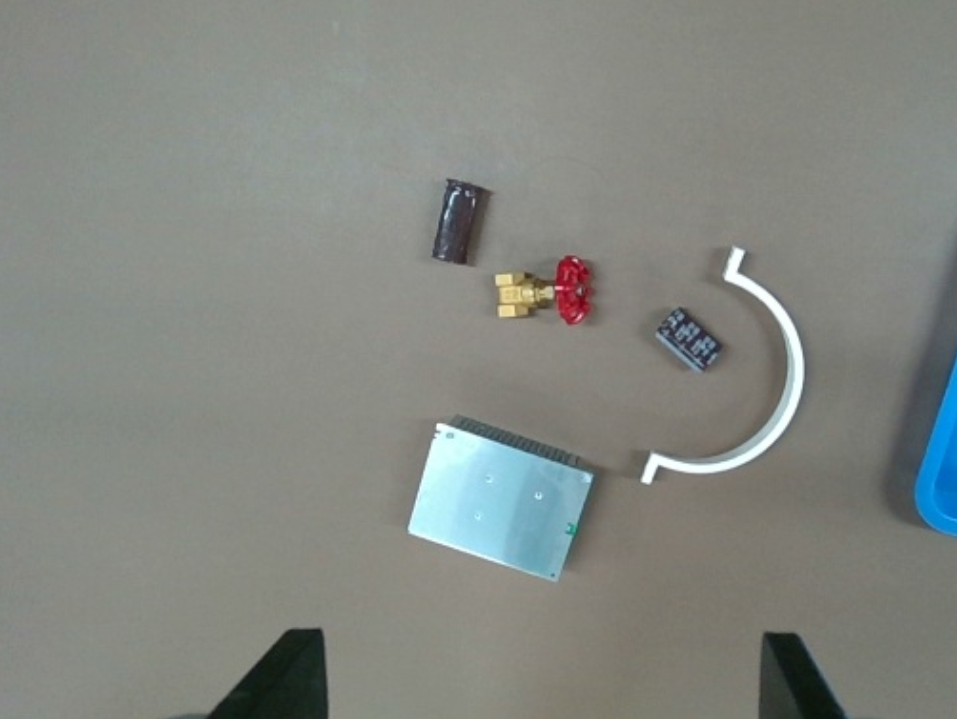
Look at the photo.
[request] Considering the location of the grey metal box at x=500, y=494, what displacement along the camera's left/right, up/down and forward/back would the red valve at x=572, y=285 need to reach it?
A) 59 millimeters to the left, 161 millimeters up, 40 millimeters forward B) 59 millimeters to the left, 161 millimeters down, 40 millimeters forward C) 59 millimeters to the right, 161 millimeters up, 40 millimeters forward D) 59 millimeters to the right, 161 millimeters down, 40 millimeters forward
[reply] B)
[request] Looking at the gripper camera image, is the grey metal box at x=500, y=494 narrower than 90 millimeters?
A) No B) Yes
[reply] A)
